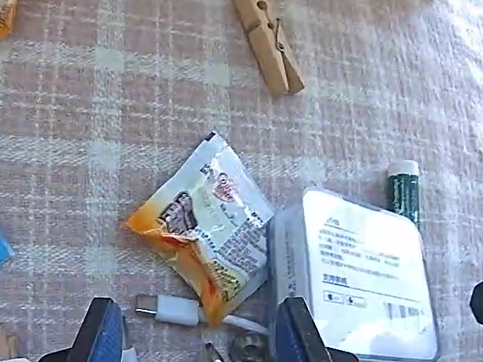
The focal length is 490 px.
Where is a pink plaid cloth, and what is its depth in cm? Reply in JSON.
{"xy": [113, 90], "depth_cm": 17.0}
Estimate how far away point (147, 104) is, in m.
0.174
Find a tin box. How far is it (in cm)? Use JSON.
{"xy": [357, 271], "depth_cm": 16.4}
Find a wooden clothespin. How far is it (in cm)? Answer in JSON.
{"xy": [267, 36], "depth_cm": 18.7}
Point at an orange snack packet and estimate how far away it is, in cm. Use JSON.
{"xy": [207, 233], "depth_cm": 16.8}
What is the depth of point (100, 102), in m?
0.167
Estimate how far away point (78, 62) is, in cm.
16.7
